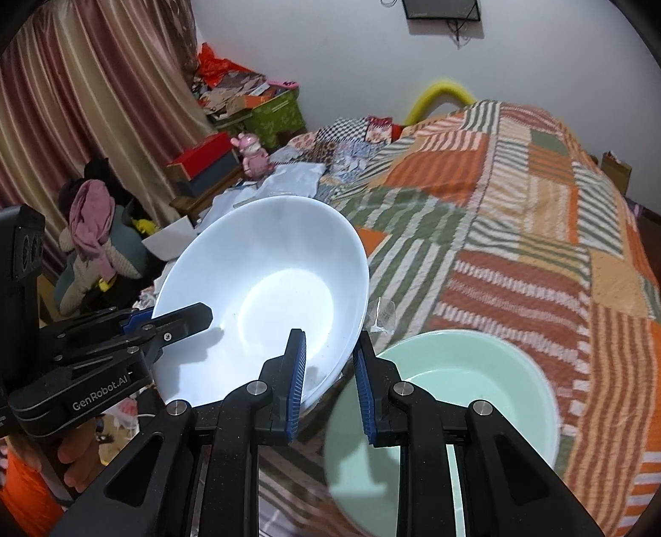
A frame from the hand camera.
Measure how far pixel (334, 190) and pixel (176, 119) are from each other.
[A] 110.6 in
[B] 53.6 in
B
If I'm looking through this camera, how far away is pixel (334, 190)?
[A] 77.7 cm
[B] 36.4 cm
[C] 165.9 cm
A
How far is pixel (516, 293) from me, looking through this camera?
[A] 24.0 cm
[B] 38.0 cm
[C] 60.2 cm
A
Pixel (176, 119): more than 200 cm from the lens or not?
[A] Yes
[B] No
B
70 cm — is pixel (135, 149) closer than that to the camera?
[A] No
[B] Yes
A
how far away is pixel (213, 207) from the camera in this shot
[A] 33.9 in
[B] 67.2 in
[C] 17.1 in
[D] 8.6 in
A
